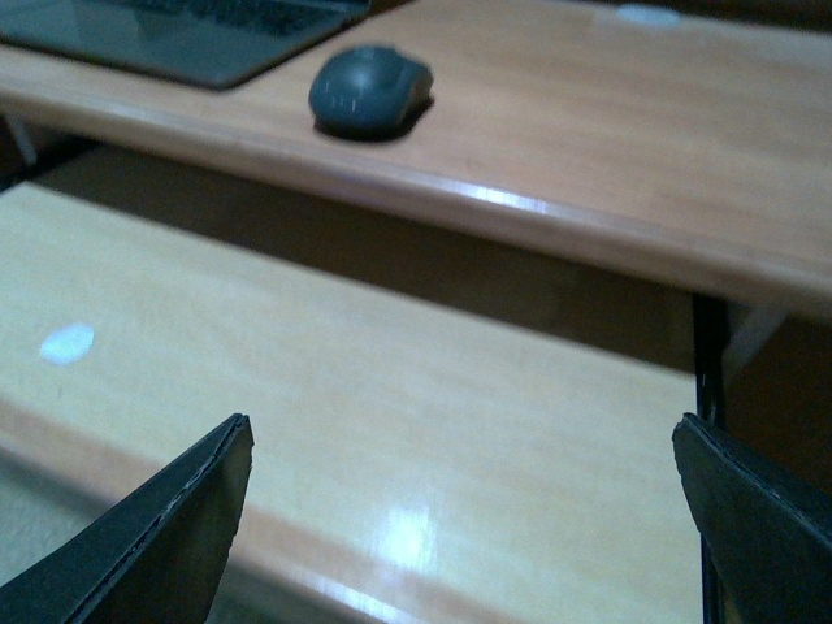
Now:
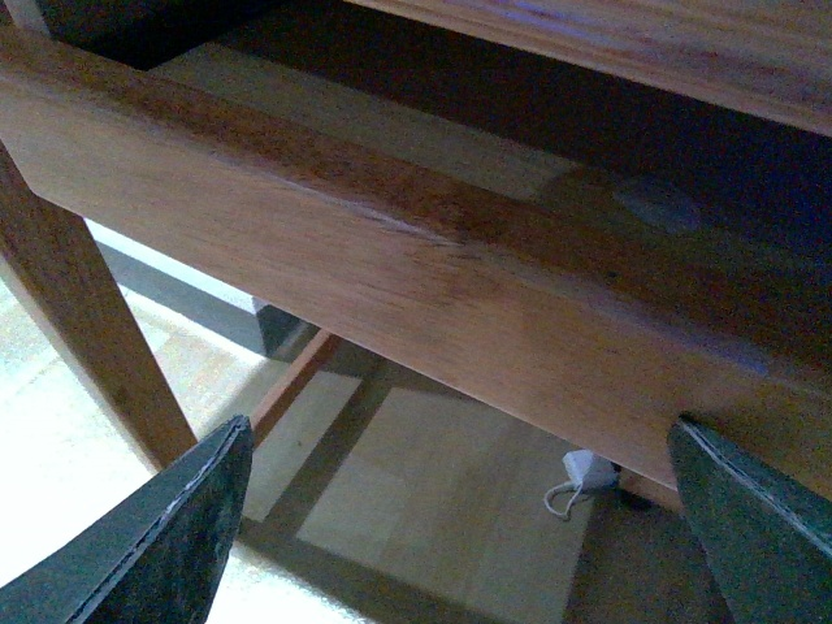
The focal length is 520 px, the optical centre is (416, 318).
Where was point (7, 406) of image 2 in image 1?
out of view
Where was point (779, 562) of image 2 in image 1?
on the gripper
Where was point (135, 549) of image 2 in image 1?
on the gripper
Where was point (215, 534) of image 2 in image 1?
on the gripper
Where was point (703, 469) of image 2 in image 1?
on the gripper
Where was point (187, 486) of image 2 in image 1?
on the gripper
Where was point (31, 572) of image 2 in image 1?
on the gripper
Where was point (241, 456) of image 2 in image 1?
on the gripper
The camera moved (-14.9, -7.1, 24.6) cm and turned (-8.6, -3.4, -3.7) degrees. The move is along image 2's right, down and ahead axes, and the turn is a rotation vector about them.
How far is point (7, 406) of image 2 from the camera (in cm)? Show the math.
Same point in image 1: out of view, so can't triangulate
Estimated depth ≈ 81.9 cm
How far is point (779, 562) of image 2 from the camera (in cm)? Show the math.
Same point in image 1: it moves with the camera, so can't triangulate
Estimated depth ≈ 7.4 cm
